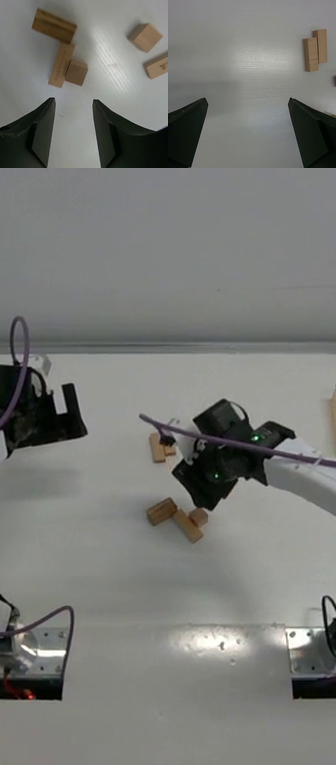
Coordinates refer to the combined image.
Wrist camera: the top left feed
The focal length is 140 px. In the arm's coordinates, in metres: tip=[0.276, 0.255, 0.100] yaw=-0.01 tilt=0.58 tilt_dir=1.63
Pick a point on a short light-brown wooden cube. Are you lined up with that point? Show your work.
Short light-brown wooden cube: pixel (76, 72)
Going straight down, the gripper lands at: (75, 81)
Gap right in the image ≈ 0.002 m
Gap up in the image ≈ 0.015 m
Image right, in the arm's axes = (cos(yaw), sin(yaw)) = (cos(-0.01), sin(-0.01)) = (1.000, -0.010)
Image up, in the arm's axes = (-sin(yaw), cos(yaw)) = (0.010, 1.000)
Move = gap right · image right + gap up · image up = 0.002 · (1.000, -0.010) + 0.015 · (0.010, 1.000) = (0.002, 0.015) m
Goal = tip + move = (0.276, 0.255) + (0.002, 0.015) = (0.278, 0.270) m
Length of the move = √(0.002² + 0.015²) = 0.015 m
Lined up (within 0.02 m)? 0.015 < 0.02, so yes
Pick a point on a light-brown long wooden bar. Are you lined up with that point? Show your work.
Light-brown long wooden bar: pixel (61, 64)
Going straight down, the gripper lands at: (75, 81)
Gap right in the image ≈ -0.023 m
Gap up in the image ≈ 0.024 m
Image right, in the arm's axes = (cos(yaw), sin(yaw)) = (cos(-0.01), sin(-0.01)) = (1.000, -0.010)
Image up, in the arm's axes = (-sin(yaw), cos(yaw)) = (0.010, 1.000)
Move = gap right · image right + gap up · image up = -0.023 · (1.000, -0.010) + 0.024 · (0.010, 1.000) = (-0.023, 0.024) m
Goal = tip + move = (0.276, 0.255) + (-0.023, 0.024) = (0.253, 0.279) m
Length of the move = √((-0.023)² + 0.024²) = 0.033 m
Lined up (within 0.02 m)? 0.033 ≥ 0.02, so no
